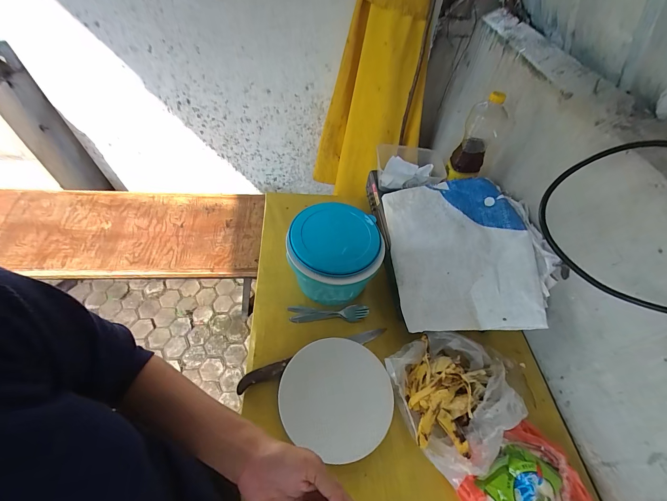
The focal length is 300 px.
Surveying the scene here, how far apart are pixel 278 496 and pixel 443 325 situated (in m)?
0.398

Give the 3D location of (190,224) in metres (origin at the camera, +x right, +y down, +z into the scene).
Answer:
(-0.532, -0.096, 1.111)

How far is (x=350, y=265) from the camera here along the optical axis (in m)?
0.591

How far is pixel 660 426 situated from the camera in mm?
423

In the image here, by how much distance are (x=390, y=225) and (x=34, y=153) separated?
120.7 cm

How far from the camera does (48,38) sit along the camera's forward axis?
85.4 centimetres

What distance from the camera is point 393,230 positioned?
2.219 ft

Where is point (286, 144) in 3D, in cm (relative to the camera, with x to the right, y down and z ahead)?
(-18.1, -40.9, 115.7)

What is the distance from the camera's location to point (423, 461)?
1.600 feet

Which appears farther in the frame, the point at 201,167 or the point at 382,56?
the point at 201,167

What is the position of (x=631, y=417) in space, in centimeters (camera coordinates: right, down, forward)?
(45.8, 25.7, 46.1)

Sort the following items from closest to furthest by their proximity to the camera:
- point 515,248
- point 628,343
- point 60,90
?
point 628,343, point 515,248, point 60,90

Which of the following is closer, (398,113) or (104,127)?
(398,113)

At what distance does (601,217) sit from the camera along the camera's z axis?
495 millimetres

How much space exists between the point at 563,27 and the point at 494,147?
11.32 inches

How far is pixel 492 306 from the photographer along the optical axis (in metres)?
0.574

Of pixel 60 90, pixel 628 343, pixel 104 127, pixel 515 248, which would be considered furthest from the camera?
pixel 104 127

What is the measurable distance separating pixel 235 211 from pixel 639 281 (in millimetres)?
1111

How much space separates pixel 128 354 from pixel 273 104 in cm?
92.0

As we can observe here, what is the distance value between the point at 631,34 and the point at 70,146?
5.272 ft

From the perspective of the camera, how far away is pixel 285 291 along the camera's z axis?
0.682m

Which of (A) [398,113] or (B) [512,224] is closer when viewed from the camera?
(B) [512,224]

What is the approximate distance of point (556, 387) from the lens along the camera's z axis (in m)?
0.596
